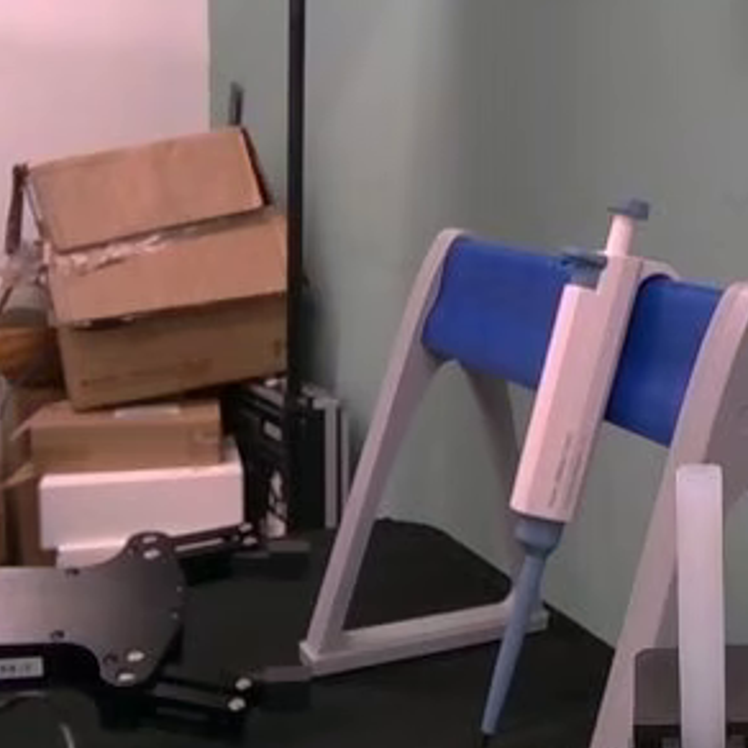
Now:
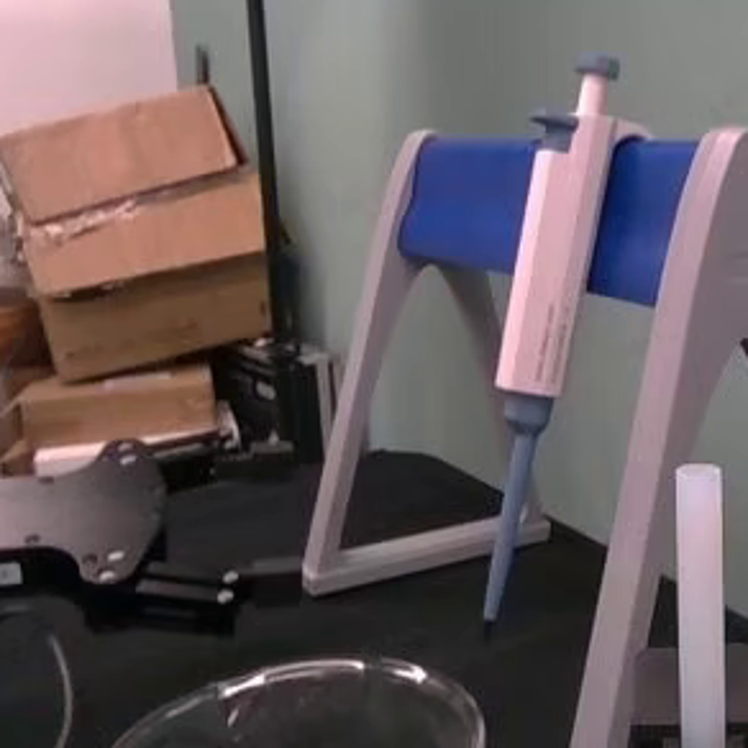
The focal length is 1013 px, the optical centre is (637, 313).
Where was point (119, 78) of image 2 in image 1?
[153, 109]
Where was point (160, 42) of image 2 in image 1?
[196, 77]
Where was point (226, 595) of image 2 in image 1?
[238, 703]
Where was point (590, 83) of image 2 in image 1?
[620, 223]
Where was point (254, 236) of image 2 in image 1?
[275, 278]
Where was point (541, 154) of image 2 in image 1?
[570, 290]
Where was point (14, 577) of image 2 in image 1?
[36, 670]
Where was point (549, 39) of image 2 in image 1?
[579, 119]
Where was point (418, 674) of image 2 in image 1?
out of view
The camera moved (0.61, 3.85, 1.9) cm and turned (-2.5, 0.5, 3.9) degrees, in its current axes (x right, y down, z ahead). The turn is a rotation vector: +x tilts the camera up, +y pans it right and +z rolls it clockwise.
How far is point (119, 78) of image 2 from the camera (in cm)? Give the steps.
Match in image 1: (153, 109)
Lens distortion: small
Without the rotation = (153, 109) rotated by (2.5, -0.5, -3.9) degrees = (123, 96)
Disparity in y = 96 − 78 = 18 px
Pixels from centre = 96 − 313 = -217 px
Depth = (focal length × move down − pixels from centre × move ahead) / disparity = (1013 × 3.85 − (-217) × 1.9) / 18 = (3900.05 − (-412.3)) / 18 = 4312.35 / 18 = 239.6 cm
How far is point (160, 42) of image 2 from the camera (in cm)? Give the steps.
Match in image 1: (196, 77)
Lens distortion: small
Without the rotation = (196, 77) rotated by (2.5, -0.5, -3.9) degrees = (164, 60)
Disparity in y = 60 − 42 = 18 px
Pixels from centre = 60 − 313 = -253 px
Depth = (focal length × move down − pixels from centre × move ahead) / disparity = (1013 × 3.85 − (-253) × 1.9) / 18 = (3900.05 − (-480.7)) / 18 = 4380.75 / 18 = 243.4 cm
